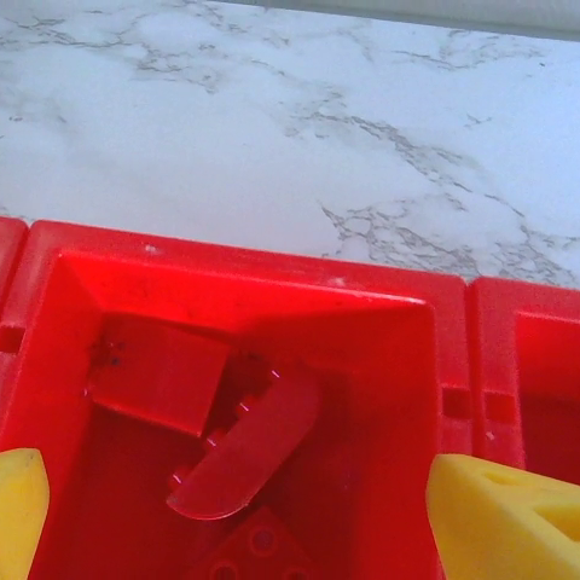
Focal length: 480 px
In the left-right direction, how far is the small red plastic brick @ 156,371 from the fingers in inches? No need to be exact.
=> left: 1 inch
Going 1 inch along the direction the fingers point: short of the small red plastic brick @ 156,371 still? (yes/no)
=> yes
